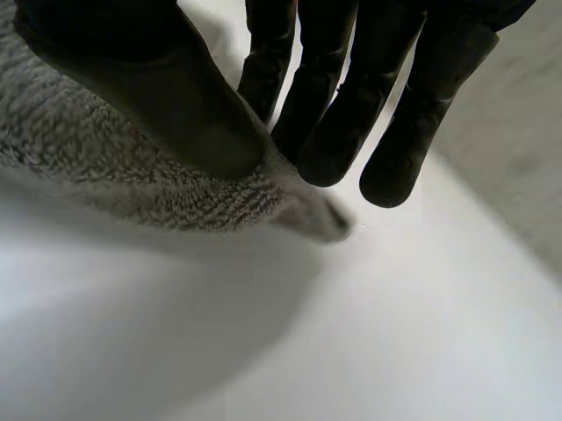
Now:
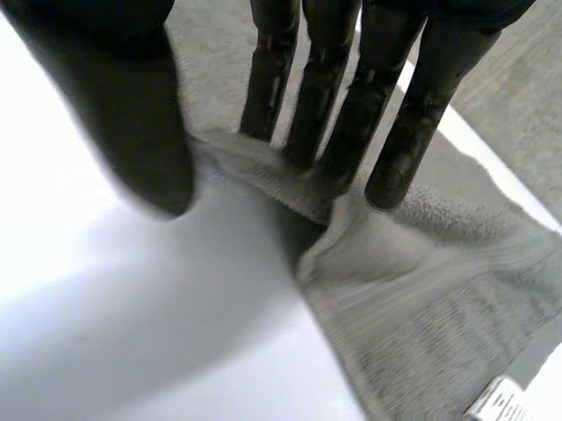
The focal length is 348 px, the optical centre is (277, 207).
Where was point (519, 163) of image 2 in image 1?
[457, 161]
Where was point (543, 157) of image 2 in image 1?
[482, 152]
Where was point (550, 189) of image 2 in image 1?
[492, 189]
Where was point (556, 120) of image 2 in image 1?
[491, 110]
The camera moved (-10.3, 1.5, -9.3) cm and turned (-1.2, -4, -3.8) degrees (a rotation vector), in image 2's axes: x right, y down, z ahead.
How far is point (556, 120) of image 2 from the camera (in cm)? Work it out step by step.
Match in image 1: (491, 110)
Lens distortion: small
Without the rotation = (491, 110) rotated by (1.2, 4, 3.8) degrees = (534, 113)
Disparity in x = 534 - 556 = -22 px
Pixels from centre = 534 - 277 = 257 px
Depth = (focal length × move right - pixels from centre × move ahead) / disparity = (348 × (-10.3) - 257 × (-9.3)) / (-22) = (-3584.4 - (-2390.1)) / (-22) = -1194.3 / (-22) = 54.3 cm
